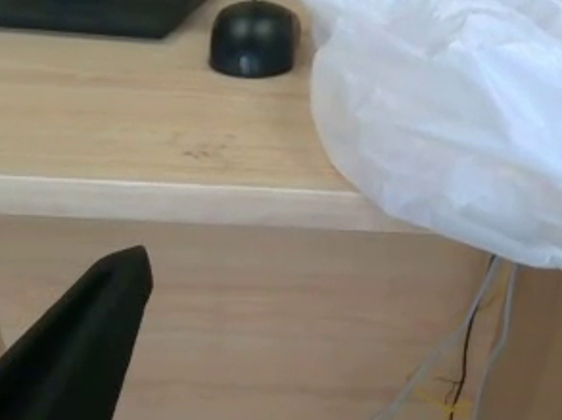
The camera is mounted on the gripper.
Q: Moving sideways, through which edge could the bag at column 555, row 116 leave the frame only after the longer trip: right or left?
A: left
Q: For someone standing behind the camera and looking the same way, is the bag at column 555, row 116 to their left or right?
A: right
